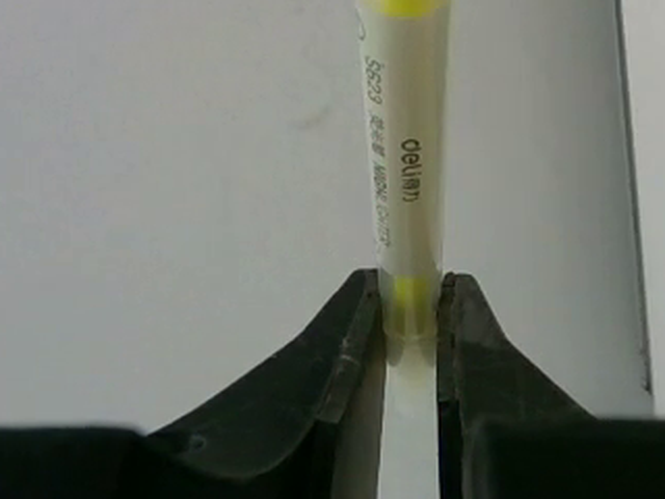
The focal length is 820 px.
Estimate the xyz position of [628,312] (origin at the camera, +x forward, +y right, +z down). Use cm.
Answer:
(66.4, 25.0, 5.4)

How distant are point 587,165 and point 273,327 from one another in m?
0.27

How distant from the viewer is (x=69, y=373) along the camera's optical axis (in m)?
0.61

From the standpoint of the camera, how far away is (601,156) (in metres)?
0.60

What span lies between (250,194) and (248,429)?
50.8 cm

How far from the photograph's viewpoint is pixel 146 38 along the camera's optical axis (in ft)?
1.74

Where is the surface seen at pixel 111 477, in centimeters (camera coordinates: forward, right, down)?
(4.0, -1.0, 1.0)

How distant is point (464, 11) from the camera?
54.4 centimetres

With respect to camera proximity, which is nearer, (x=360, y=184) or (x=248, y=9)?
(x=248, y=9)

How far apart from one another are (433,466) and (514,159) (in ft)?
0.93

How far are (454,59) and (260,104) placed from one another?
0.450 feet

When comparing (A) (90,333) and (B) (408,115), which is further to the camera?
(A) (90,333)

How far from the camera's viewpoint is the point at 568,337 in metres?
0.67

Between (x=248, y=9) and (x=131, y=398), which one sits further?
(x=131, y=398)

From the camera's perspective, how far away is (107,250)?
58.7cm

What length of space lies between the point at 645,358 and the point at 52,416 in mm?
470

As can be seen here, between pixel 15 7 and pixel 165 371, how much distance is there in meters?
0.28

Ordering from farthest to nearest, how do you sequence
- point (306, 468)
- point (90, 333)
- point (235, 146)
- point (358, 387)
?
point (90, 333)
point (235, 146)
point (358, 387)
point (306, 468)

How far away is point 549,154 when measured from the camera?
1.952ft

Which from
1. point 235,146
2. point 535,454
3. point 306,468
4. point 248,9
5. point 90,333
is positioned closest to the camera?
point 535,454

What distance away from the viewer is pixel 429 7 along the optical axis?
7.8 centimetres

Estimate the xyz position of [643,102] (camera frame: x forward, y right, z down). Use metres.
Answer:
(0.495, 0.199, -0.094)

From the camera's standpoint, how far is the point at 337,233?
0.60 meters
